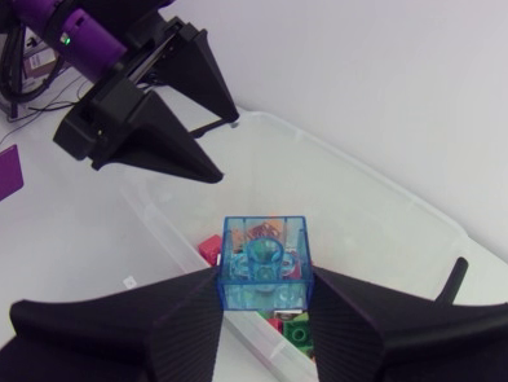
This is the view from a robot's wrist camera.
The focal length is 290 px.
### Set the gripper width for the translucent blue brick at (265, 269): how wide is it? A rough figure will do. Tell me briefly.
Maybe 0.03 m.

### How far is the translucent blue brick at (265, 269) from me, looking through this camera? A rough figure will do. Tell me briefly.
The translucent blue brick at (265, 269) sits about 0.10 m away.

